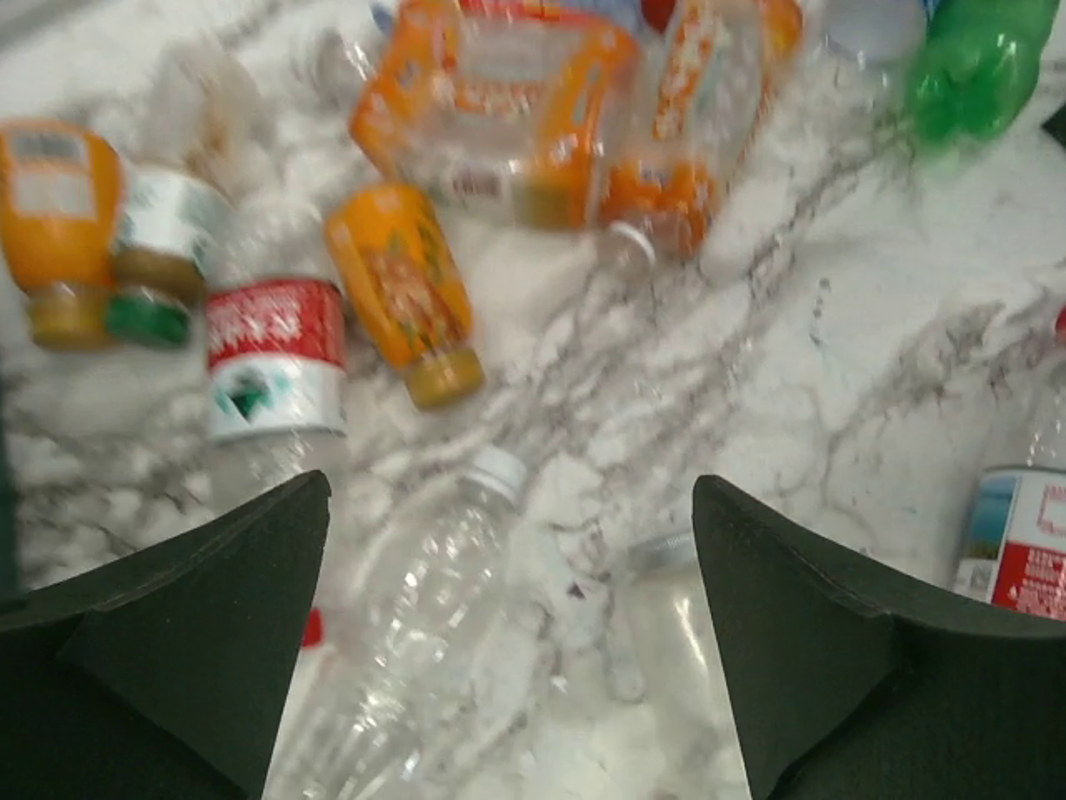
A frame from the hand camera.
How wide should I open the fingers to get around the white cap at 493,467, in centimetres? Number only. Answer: 2.0
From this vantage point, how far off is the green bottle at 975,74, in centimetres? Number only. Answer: 33.4
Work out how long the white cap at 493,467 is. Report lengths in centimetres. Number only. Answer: 2.9
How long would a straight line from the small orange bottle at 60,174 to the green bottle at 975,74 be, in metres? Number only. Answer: 0.485
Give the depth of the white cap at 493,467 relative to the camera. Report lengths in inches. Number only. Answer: 12.9
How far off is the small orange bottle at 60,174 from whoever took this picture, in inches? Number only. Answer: 13.6
